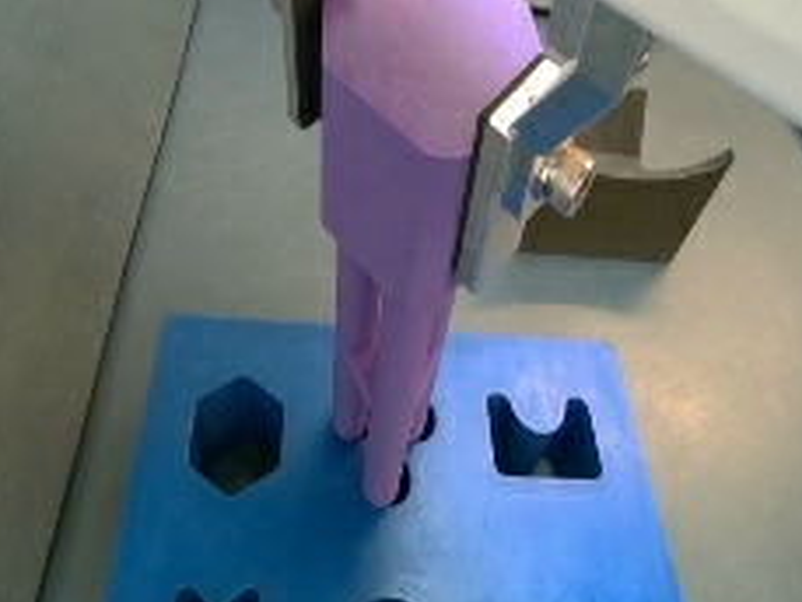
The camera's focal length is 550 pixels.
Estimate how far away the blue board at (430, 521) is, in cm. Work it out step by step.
Physical span ≈ 22.6 cm
Opposite edges: (124, 521), (660, 521)
Span in the image = 660 − 124 = 536 px
Depth = focal length × physical span / span in the image = 550 × 22.6 / 536 = 23.2 cm
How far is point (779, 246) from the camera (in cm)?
40.3
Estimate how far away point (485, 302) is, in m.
0.35
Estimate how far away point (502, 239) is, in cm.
14.1
